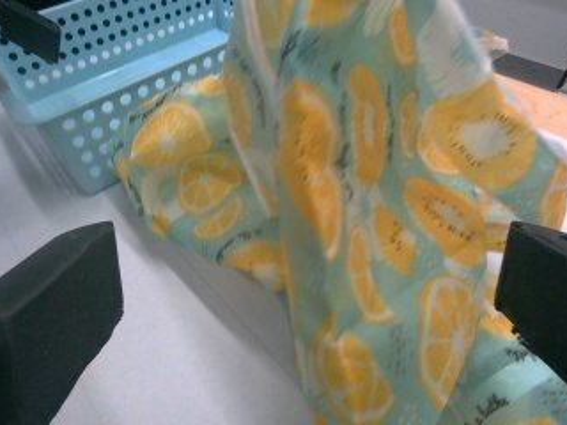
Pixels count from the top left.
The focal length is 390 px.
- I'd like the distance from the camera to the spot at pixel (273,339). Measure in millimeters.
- The distance between the lens and the spot at pixel (273,339) is 225 millimeters.
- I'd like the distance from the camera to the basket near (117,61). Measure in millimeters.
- The distance between the lens and the basket near (117,61) is 457 millimeters.
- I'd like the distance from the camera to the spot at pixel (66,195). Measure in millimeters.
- The distance between the lens and the spot at pixel (66,195) is 323 millimeters.
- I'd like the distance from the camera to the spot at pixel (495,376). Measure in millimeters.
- The distance between the lens and the spot at pixel (495,376) is 170 millimeters.
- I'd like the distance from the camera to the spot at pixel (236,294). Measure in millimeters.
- The distance between the lens and the spot at pixel (236,294) is 246 millimeters.
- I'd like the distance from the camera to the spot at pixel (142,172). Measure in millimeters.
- The distance between the lens and the spot at pixel (142,172) is 227 millimeters.
